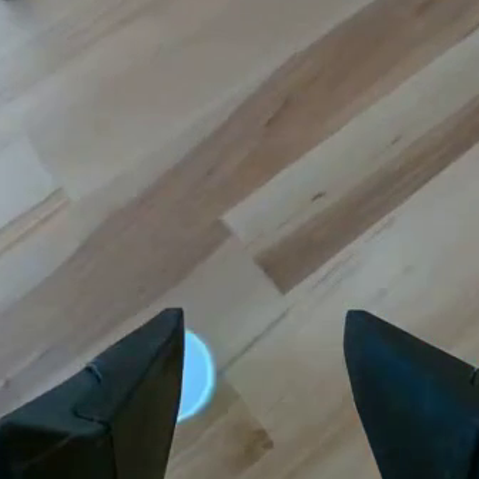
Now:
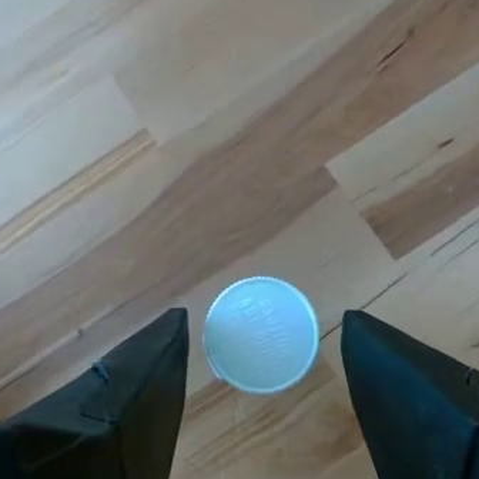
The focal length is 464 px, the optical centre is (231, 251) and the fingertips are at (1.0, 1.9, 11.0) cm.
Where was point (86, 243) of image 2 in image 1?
[9, 295]
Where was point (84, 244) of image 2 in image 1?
[7, 297]
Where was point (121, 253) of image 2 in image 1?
[43, 303]
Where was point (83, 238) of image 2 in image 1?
[6, 292]
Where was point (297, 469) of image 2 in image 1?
out of view
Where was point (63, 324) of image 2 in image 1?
out of view
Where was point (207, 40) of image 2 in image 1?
[115, 106]
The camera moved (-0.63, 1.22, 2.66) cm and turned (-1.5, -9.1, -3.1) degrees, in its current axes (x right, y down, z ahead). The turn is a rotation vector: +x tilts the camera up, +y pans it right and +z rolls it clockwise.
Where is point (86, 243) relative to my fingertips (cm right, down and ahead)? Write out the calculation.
Same point in image 1: (9, 295)
Lens distortion: small
With the camera's turn undone = (9, 295) rotated by (1.5, 9.1, 3.1) degrees = (93, 271)
Disparity in y = 271 − 243 = 28 px
Pixels from centre = 271 − 251 = 20 px
Depth = (focal length × move down − pixels from centre × move ahead) ÷ disparity = (464 × 1.22 − 20 × 2.66) ÷ 28 = (566.08 − 53.2) ÷ 28 = 512.88 ÷ 28 = 18.3 cm
Right of the camera = (x − centre x) × depth ÷ focal length = (86 − 231) × 18.3 ÷ 464 = -5.7 cm
Down from the camera = (y − centre y) × depth ÷ focal length = (243 − 251) × 18.3 ÷ 464 = -0.3 cm
Offset = (right, down, depth) − fingertips = (-5.7, -0.3, 18.3) − (1.0, 1.9, 11.0) = (-6.7, -2.2, 7.3) cm
Would closing now pinch that exact spot? no
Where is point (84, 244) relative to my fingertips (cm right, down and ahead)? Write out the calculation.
Same point in image 1: (7, 297)
Lens distortion: small
With the camera's turn undone = (7, 297) rotated by (1.5, 9.1, 3.1) degrees = (91, 273)
Disparity in y = 273 − 244 = 29 px
Pixels from centre = 273 − 251 = 22 px
Depth = (focal length × move down − pixels from centre × move ahead) ÷ disparity = (464 × 1.22 − 22 × 2.66) ÷ 29 = (566.08 − 58.52) ÷ 29 = 507.56 ÷ 29 = 17.5 cm
Right of the camera = (x − centre x) × depth ÷ focal length = (84 − 231) × 17.5 ÷ 464 = -5.5 cm
Down from the camera = (y − centre y) × depth ÷ focal length = (244 − 251) × 17.5 ÷ 464 = -0.3 cm
Offset = (right, down, depth) − fingertips = (-5.5, -0.3, 17.5) − (1.0, 1.9, 11.0) = (-6.5, -2.2, 6.5) cm
Would closing now pinch that exact spot? no
